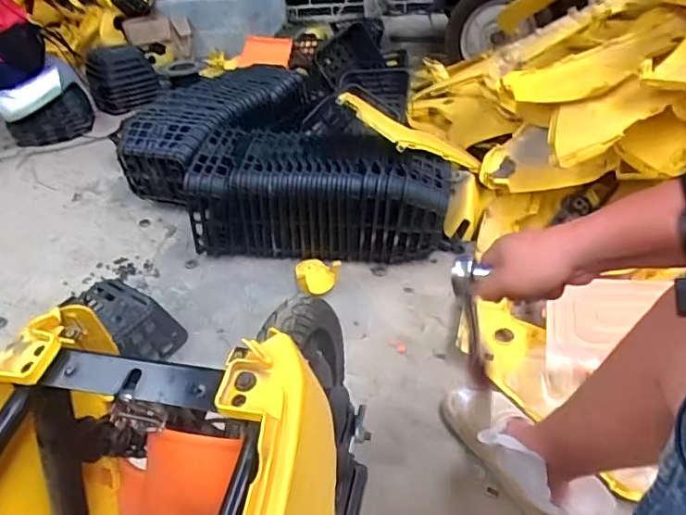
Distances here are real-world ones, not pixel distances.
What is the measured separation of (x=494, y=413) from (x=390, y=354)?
27.6 cm

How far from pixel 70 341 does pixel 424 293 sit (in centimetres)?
93.1

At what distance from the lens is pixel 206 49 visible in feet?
8.613

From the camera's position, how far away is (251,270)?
1377 mm

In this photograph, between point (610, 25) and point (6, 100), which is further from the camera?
point (6, 100)

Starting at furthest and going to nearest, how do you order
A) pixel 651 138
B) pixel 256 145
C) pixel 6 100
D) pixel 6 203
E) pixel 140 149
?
pixel 6 100, pixel 6 203, pixel 140 149, pixel 256 145, pixel 651 138

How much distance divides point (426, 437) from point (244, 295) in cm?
57.9

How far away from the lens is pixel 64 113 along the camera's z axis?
2.094 m

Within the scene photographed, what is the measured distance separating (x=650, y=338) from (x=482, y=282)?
19.8 cm

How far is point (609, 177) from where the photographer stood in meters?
1.356

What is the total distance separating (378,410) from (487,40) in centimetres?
177.8

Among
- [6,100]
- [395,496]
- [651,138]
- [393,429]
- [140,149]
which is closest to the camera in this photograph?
[395,496]

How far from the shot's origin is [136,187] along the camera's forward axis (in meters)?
1.613

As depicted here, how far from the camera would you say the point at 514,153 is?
1.380m

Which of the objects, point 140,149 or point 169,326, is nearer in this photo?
point 169,326

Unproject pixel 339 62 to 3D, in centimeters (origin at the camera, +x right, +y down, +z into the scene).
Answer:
(-1.4, -76.1, 203.7)

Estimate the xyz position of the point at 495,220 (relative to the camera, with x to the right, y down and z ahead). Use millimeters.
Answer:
(403, -96, 1376)

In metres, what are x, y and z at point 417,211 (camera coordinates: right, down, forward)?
(0.179, -0.109, 1.241)

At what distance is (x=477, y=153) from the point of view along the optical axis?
5.377 ft

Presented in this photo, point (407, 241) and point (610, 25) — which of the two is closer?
point (407, 241)

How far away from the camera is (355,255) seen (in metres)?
1.352

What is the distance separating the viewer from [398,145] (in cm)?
126.3

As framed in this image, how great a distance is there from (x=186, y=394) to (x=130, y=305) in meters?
0.866
